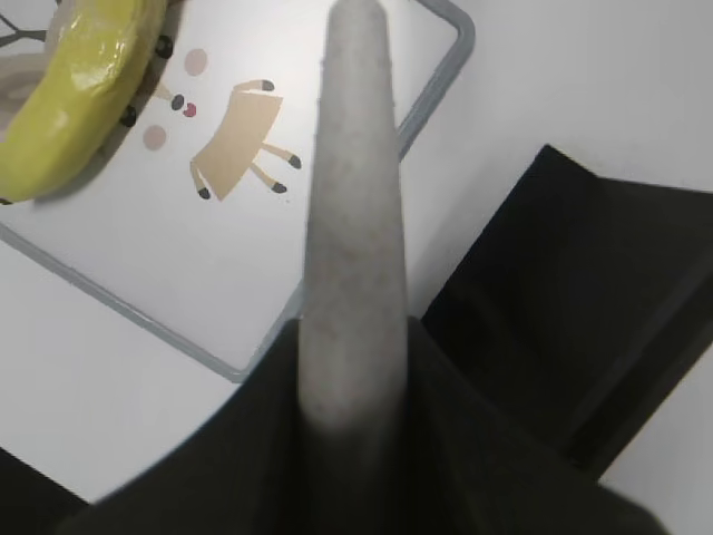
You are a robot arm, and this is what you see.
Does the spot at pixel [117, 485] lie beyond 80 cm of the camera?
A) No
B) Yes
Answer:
A)
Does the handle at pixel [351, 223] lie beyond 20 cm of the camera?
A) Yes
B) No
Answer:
B)
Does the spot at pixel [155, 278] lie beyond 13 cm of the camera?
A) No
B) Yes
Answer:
B)
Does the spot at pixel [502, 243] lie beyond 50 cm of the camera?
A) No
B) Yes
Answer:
A)
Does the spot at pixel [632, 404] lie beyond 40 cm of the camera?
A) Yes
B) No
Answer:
B)
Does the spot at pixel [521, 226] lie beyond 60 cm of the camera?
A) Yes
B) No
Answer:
B)
